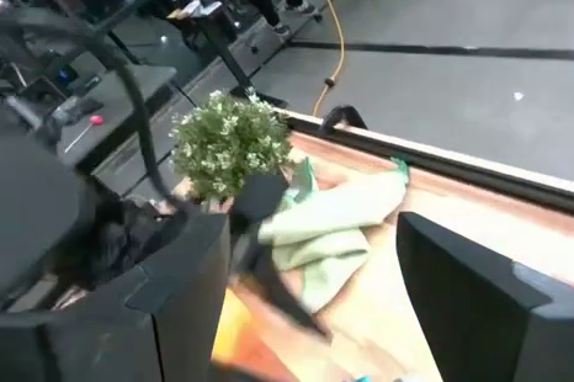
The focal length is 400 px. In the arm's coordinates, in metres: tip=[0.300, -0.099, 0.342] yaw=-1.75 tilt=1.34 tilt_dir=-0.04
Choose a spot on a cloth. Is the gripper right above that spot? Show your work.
Cloth: pixel (312, 233)
Spot straight below the gripper: below the image
Offset right in the image ≈ -0.130 m
Offset up in the image ≈ 0.301 m
Image right, in the arm's axes = (cos(yaw), sin(yaw)) = (cos(-1.75), sin(-1.75)) = (-0.178, -0.984)
Image up, in the arm's axes = (-sin(yaw), cos(yaw)) = (0.984, -0.178)
Move = offset right · image right + offset up · image up = -0.130 · (-0.178, -0.984) + 0.301 · (0.984, -0.178) = (0.319, 0.074) m
New position = tip + move = (0.300, -0.099) + (0.319, 0.074) = (0.619, -0.025) m
Length of the move = √(0.319² + 0.074²) = 0.327 m
Lined up (within 0.02 m)? 0.327 ≥ 0.02, so no
